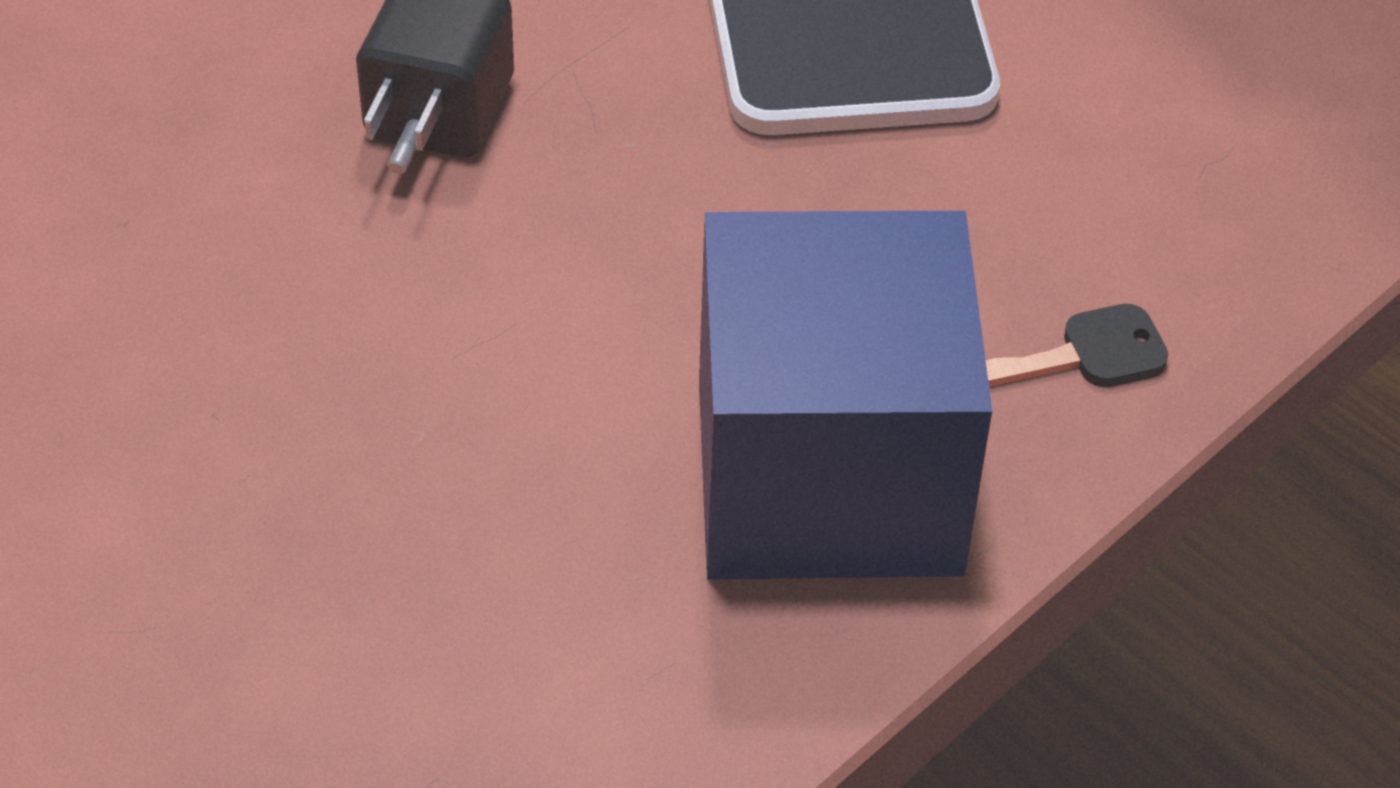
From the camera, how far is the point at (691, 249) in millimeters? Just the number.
640
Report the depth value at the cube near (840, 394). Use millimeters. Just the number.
537
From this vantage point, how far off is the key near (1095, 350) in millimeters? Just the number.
617
